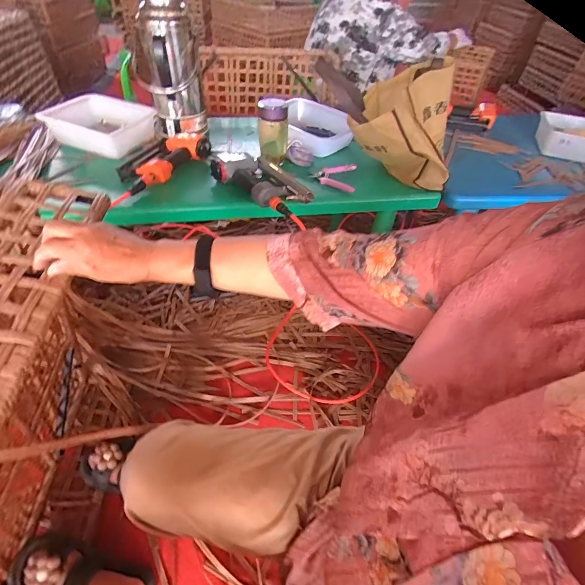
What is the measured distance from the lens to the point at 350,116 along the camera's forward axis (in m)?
0.78

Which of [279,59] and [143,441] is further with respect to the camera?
[279,59]

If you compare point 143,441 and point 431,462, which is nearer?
point 431,462

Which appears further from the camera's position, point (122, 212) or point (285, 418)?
point (285, 418)

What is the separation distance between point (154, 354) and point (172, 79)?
2.528ft

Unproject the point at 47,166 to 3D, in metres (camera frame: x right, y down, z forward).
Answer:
(-0.649, -0.334, 0.910)

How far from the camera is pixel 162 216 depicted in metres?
0.81

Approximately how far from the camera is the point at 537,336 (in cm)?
20.0

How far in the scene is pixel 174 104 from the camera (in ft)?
3.19

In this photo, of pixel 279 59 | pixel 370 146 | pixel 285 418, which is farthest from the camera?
pixel 279 59

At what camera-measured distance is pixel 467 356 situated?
249 mm

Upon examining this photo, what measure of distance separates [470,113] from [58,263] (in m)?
1.50

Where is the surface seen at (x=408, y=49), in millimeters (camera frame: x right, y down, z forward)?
(602, -1259, 1785)

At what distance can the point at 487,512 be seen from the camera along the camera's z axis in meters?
0.18

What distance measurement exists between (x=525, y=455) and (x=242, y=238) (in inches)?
14.03

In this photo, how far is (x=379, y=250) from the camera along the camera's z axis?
0.33m

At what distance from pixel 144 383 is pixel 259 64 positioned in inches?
48.55

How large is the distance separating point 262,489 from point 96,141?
0.93 m

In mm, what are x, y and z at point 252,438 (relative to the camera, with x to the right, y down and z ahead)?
(-53, 192, 454)

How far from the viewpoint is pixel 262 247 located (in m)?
0.42

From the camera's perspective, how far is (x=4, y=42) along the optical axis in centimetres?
138.8

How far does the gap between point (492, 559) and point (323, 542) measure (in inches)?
9.58

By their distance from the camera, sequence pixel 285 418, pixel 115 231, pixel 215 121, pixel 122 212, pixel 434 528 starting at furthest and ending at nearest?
pixel 215 121, pixel 285 418, pixel 122 212, pixel 115 231, pixel 434 528
